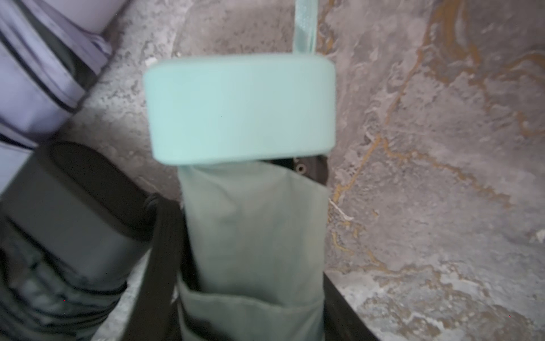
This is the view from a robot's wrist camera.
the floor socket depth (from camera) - Can't see any floor socket
the purple umbrella z-depth - 6.5 cm
